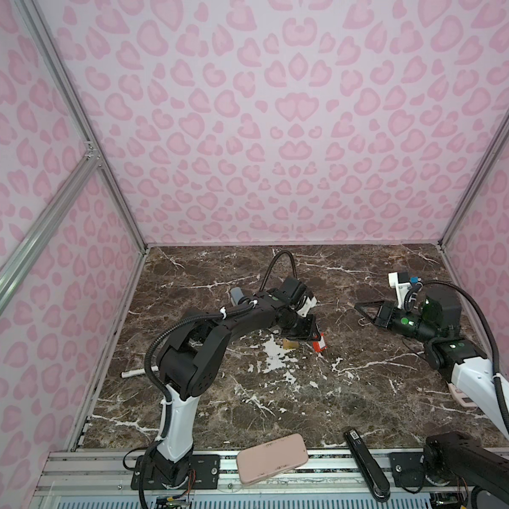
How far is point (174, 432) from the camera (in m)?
0.59
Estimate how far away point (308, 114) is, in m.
0.90
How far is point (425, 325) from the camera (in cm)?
66.8
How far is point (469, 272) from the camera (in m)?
1.13
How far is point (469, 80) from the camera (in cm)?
83.5
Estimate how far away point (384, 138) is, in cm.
95.5
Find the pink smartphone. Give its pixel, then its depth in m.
(264, 461), 0.749 m
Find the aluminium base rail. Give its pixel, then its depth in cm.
(84, 479), 75.2 cm
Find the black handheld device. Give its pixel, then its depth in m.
(377, 479), 0.693 m
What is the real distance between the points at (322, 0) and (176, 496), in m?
1.17
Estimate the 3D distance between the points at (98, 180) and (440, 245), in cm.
124.8
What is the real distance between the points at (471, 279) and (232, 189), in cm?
89.4
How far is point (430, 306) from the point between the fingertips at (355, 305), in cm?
19.0
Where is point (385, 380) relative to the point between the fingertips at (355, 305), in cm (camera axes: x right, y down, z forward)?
10.9, 22.3, 10.5
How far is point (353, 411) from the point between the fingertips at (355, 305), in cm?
29.1
